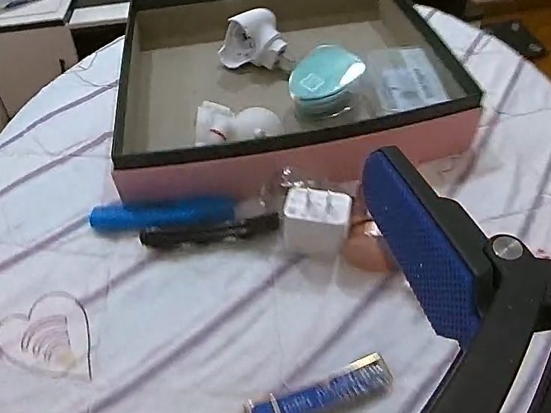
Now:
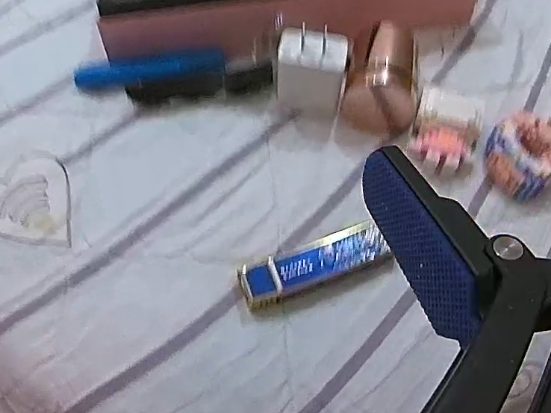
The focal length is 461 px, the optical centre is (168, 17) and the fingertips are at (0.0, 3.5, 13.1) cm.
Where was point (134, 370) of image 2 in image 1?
out of view
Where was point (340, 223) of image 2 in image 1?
[337, 361]
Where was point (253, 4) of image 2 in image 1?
[262, 157]
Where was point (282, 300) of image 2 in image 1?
out of view
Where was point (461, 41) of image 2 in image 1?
[461, 171]
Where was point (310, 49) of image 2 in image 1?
[314, 206]
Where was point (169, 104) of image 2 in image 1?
[180, 249]
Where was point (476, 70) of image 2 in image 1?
[474, 201]
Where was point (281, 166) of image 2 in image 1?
[285, 310]
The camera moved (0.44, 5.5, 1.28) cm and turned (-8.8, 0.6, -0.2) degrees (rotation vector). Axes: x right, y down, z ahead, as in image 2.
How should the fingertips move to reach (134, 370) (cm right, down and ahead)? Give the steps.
Same point in image 1: out of view, so can't triangulate
Depth by eye ≈ 16.2 cm
Right of the camera ≈ -1.5 cm
Down from the camera ≈ 15.8 cm
Offset = (right, down, depth) - fingertips = (-1.5, 15.8, 16.2) - (0.0, 3.5, 13.1) = (-1.5, 12.3, 3.1) cm
Would the fingertips close on that exact spot? no
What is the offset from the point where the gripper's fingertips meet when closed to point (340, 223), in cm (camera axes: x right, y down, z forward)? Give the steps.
Same point in image 1: (337, 361)
Lens distortion: too large to triangulate
Depth by eye ≈ 20.8 cm
Right of the camera ≈ 8.8 cm
Down from the camera ≈ 10.5 cm
Offset = (right, down, depth) - fingertips = (8.8, 10.5, 20.8) - (0.0, 3.5, 13.1) = (8.8, 7.0, 7.7) cm
Would the fingertips close on that exact spot? no
